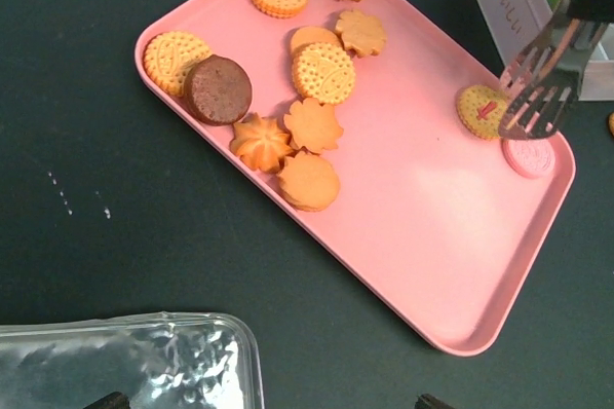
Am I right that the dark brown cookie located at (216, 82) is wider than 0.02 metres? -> yes
